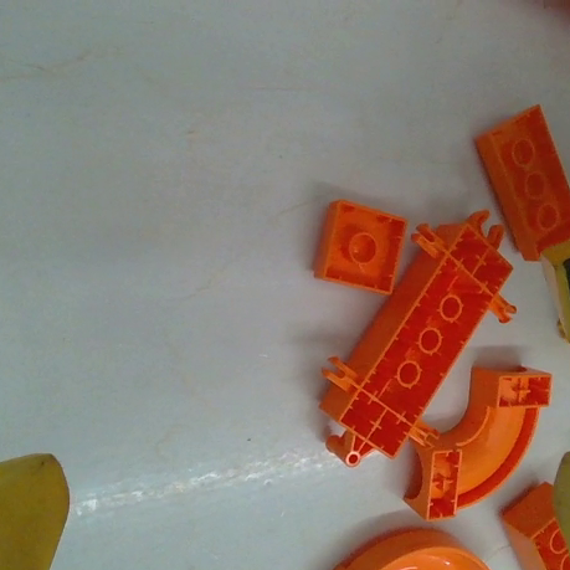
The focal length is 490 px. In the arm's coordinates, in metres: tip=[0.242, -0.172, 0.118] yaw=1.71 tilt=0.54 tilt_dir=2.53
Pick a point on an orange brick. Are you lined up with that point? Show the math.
Orange brick: at (522, 164)
Going straight down, the gripper lands at: (208, 375)
Gap right in the picture: about 0.141 m
Gap up in the picture: about 0.085 m
Picture right, in the arm's axes = (cos(yaw), sin(yaw)) = (cos(1.71), sin(1.71)) = (-0.139, 0.990)
Picture up, in the arm's axes = (-sin(yaw), cos(yaw)) = (-0.990, -0.139)
Move = gap right * picture right + gap up * picture up = 0.141 * (-0.139, 0.990) + 0.085 * (-0.990, -0.139) = (-0.104, 0.128) m
Goal = tip + move = (0.242, -0.172) + (-0.104, 0.128) = (0.138, -0.044) m
Distance to move = sqrt((-0.104)^2 + 0.128^2) = 0.165 m
Lined up (within 0.02 m)? 0.165 >= 0.02, so no
